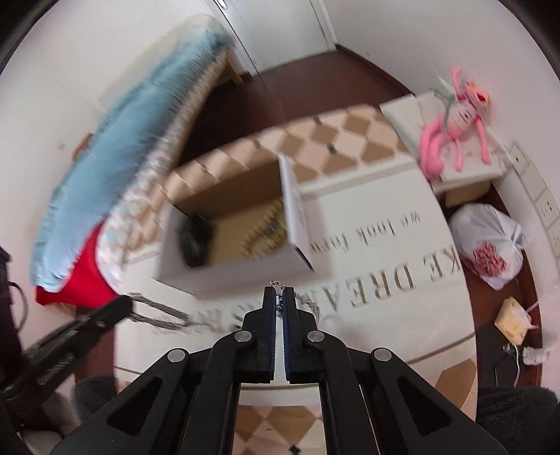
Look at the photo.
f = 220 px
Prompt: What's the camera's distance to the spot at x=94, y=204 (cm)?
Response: 42.0 cm.

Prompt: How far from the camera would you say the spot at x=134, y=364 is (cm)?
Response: 27.4 cm.

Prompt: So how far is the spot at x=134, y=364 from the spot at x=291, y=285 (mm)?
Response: It comes to 325 mm.

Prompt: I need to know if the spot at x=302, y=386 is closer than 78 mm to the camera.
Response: no

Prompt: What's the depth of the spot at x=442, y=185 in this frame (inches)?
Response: Roughly 18.3 in.

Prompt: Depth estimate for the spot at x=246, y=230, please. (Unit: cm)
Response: It's 30.1 cm away.

